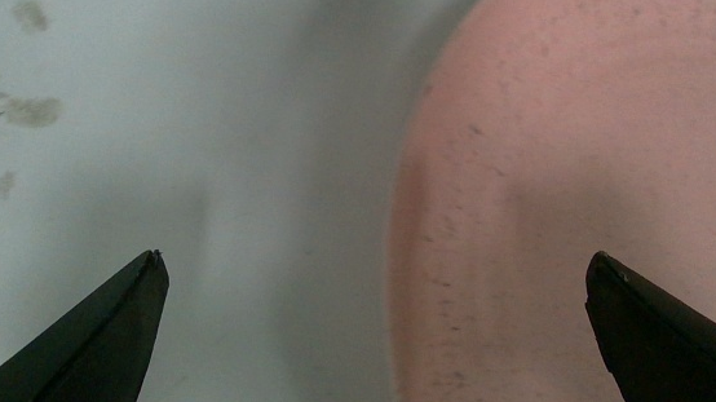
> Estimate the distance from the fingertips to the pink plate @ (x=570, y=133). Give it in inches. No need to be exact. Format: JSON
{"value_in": 3}
